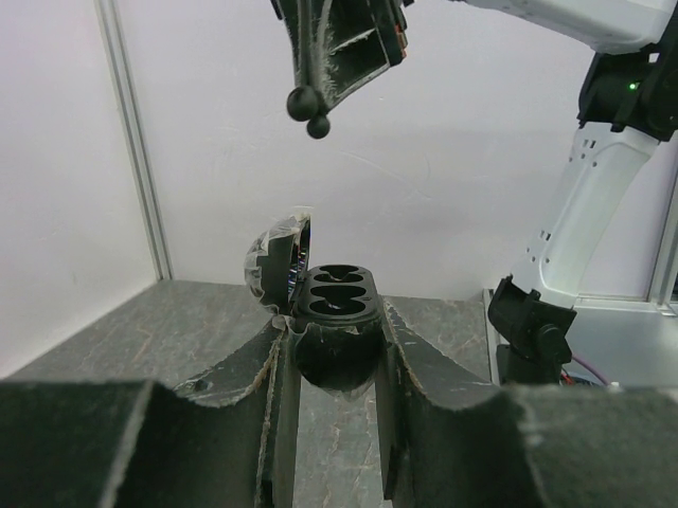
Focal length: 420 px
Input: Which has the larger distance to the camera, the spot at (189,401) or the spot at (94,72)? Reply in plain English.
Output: That would be the spot at (94,72).
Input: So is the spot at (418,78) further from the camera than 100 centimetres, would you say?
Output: Nope.
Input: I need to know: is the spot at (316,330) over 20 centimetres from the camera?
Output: Nope.
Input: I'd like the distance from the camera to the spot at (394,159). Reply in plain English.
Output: Depth: 76.6 centimetres.
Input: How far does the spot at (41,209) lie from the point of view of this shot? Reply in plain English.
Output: Estimated at 70.0 centimetres.
